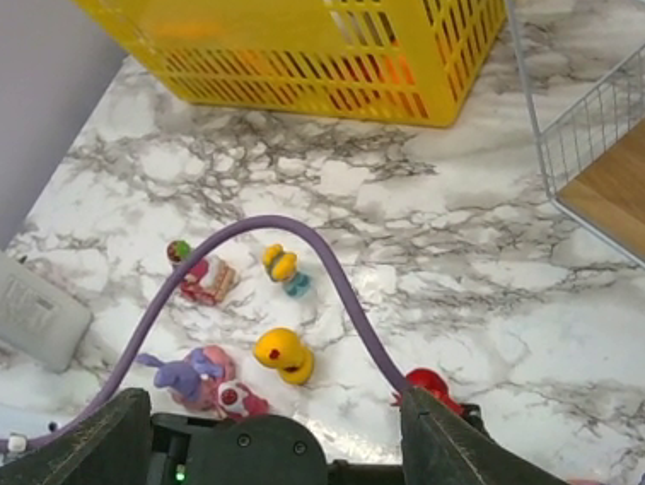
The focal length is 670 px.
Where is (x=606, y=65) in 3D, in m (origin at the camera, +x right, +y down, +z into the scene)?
(0.253, -0.156, 0.621)

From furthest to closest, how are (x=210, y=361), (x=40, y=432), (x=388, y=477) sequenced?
(x=210, y=361) > (x=388, y=477) > (x=40, y=432)

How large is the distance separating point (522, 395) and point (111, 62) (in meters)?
0.792

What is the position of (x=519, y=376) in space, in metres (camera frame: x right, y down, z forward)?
(0.147, 0.100, 0.496)

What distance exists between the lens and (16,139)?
0.903 metres

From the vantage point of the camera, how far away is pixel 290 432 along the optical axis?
311 mm

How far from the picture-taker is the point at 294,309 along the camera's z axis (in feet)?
2.027

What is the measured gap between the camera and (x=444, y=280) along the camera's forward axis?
569 millimetres

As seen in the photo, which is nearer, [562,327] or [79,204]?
[562,327]

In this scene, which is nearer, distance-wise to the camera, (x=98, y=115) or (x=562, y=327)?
(x=562, y=327)

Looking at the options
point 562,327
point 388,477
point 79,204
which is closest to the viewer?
point 388,477

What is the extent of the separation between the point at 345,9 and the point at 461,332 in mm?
272

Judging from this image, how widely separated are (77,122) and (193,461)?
78.6 cm

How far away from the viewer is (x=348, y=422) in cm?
53.3

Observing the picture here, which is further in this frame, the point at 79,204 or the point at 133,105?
the point at 133,105

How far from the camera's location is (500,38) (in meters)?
0.694

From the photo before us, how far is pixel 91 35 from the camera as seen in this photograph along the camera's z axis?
38.54 inches

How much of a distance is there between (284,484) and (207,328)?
1.200 ft

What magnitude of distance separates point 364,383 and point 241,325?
147 mm

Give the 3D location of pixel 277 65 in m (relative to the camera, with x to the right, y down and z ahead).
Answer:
(-0.045, -0.173, 0.682)

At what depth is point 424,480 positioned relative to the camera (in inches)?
4.48

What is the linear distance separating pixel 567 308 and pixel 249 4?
367 millimetres

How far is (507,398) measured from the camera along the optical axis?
1.608ft
